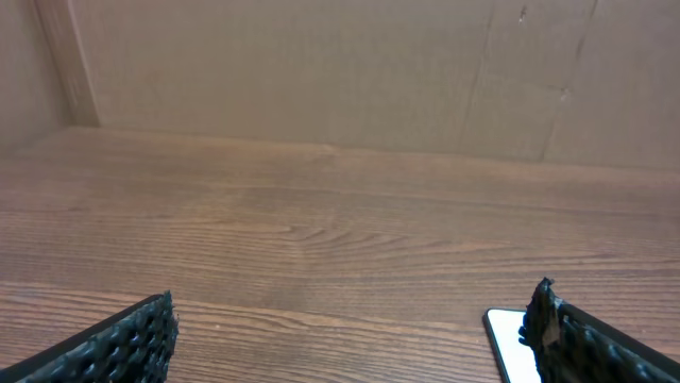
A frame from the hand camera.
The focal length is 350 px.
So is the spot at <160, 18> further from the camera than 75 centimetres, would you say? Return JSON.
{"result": false}

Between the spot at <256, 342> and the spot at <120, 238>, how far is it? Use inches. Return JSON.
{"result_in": 8.3}

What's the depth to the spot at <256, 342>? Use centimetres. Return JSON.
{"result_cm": 27.3}

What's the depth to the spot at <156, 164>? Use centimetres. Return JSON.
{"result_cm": 52.6}

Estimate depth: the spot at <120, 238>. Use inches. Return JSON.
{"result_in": 14.7}

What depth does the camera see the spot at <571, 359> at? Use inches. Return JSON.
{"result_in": 3.1}

